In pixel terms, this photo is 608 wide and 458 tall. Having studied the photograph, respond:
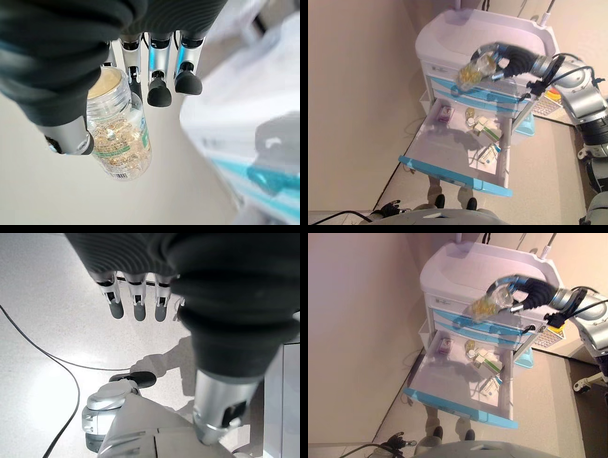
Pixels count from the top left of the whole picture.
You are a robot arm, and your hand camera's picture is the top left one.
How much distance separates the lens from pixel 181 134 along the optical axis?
0.681m

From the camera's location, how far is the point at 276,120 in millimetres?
219

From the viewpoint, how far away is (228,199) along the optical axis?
0.736 m

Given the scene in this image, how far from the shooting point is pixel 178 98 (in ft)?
2.237

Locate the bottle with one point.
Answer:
[119,138]

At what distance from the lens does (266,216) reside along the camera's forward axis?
0.421m

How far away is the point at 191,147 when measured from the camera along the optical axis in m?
0.691
